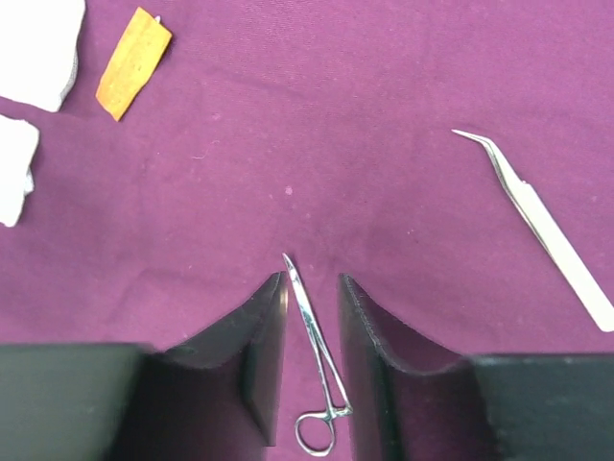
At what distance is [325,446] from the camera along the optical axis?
22.4 centimetres

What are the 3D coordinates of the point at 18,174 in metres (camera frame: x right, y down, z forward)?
(-0.184, -0.038, 0.231)

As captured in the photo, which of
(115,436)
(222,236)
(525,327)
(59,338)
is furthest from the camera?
(59,338)

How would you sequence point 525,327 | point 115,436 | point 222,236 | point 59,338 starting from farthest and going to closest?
point 59,338 → point 222,236 → point 525,327 → point 115,436

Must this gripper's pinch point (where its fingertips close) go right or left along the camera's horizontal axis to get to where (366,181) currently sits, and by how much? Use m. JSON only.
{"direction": "right", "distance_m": 0.027}

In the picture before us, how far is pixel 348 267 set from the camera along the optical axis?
0.652ft

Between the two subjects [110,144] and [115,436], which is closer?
[115,436]

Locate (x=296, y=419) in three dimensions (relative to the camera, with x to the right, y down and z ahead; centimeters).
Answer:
(-1.1, 10.9, 22.5)

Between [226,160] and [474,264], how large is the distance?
13.8 centimetres

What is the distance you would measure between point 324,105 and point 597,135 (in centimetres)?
12.1

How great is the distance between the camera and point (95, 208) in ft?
0.750

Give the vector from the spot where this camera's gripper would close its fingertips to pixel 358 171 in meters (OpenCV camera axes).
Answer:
(0.023, -0.050, 0.038)

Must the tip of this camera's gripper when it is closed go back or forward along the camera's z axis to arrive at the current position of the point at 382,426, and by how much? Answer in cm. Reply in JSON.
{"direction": "back", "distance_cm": 8.9}

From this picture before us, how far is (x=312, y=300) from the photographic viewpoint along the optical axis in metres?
0.207

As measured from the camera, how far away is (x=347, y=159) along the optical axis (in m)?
0.188

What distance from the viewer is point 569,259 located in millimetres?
172

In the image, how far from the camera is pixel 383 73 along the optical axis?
0.176m

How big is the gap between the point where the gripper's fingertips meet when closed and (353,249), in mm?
53

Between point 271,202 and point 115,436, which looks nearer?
point 115,436

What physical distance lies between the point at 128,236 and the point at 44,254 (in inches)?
2.69

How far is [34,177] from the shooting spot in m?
0.234

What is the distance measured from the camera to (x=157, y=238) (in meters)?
0.223

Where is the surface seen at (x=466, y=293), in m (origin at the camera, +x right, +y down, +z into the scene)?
(0.076, 0.028, 0.187)

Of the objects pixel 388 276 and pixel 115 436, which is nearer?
pixel 115 436

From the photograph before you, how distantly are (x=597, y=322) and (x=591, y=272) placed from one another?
0.081ft

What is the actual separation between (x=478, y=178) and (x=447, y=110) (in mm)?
34

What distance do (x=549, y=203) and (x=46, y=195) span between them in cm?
28.4
